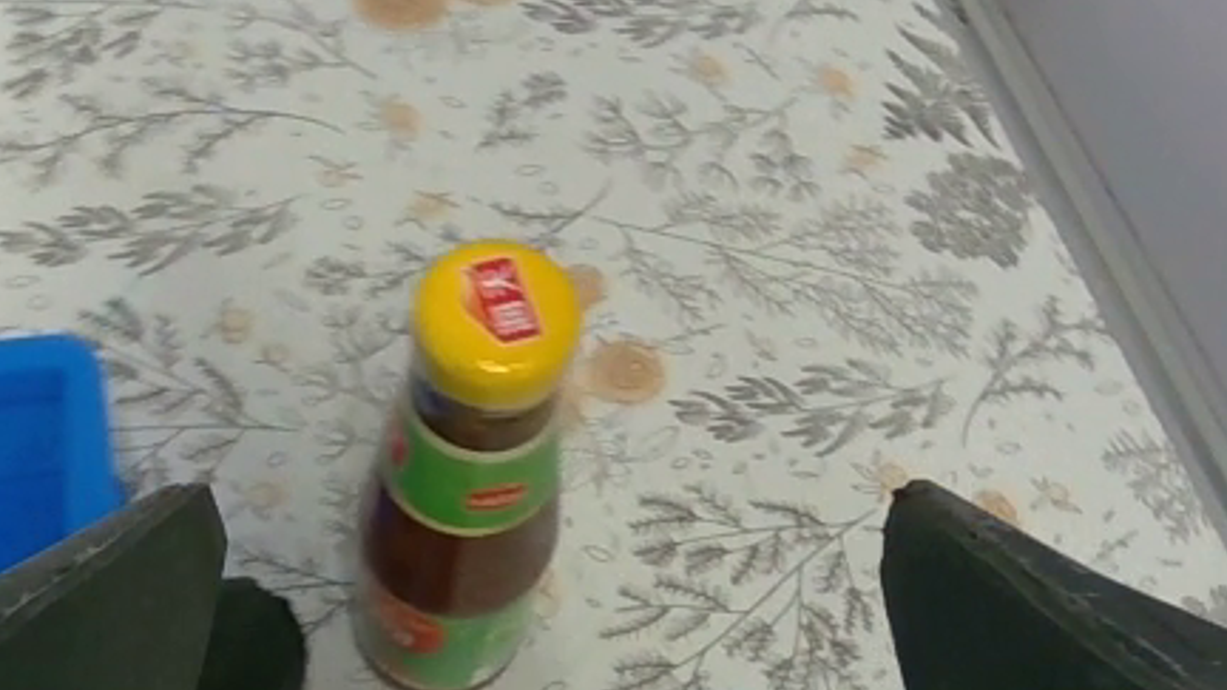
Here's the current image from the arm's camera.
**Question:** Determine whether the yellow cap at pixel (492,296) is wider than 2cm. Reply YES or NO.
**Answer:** YES

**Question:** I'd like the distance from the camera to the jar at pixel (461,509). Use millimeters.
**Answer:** Maybe 272mm.

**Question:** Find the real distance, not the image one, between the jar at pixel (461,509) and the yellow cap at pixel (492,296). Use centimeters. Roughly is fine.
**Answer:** About 6cm, straight-line.

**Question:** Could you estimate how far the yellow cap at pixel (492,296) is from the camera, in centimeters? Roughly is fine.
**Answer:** 24cm from the camera.

